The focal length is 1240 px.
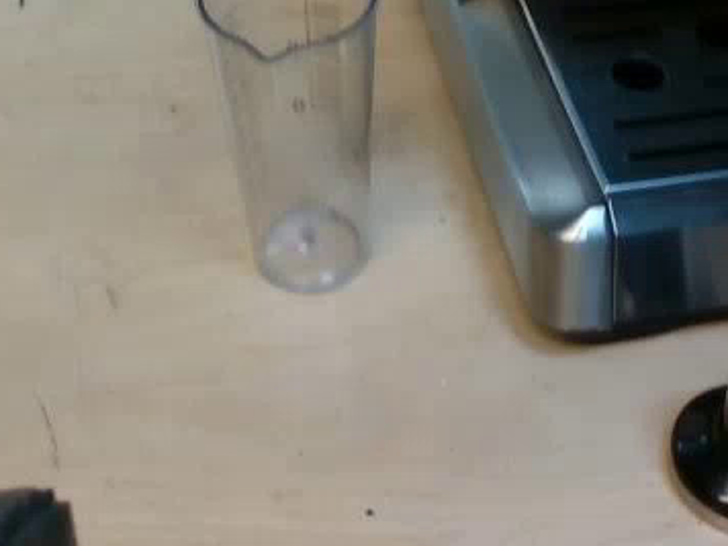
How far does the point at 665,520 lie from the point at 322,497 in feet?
0.34

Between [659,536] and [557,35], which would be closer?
[659,536]

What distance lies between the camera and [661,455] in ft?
1.26

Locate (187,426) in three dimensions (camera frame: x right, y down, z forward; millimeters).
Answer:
(-56, 49, 396)

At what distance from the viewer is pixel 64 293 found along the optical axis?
0.43 meters

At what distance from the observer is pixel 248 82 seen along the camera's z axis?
362 millimetres

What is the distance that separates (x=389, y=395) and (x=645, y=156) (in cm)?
11.3

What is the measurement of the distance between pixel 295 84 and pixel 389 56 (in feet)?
0.56

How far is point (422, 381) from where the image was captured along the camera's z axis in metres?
0.41

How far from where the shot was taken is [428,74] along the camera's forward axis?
0.51m

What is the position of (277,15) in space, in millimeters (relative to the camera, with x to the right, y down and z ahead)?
(-26, -79, 382)

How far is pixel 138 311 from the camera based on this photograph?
1.404 ft

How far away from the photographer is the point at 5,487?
383 mm

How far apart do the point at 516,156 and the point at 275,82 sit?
9.0cm

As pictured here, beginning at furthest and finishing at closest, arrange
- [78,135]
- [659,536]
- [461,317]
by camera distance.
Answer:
[78,135] → [461,317] → [659,536]

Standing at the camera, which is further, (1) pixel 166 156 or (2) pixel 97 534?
(1) pixel 166 156

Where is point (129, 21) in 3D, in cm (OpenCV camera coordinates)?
(-9.9, -10.6, 53.3)

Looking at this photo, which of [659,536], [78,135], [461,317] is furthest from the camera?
[78,135]

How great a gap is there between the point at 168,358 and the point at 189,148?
0.10 m

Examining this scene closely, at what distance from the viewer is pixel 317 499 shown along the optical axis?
1.238 feet

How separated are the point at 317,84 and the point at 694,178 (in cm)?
12.3

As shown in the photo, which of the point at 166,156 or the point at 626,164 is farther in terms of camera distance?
the point at 166,156

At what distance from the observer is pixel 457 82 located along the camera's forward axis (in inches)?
18.32
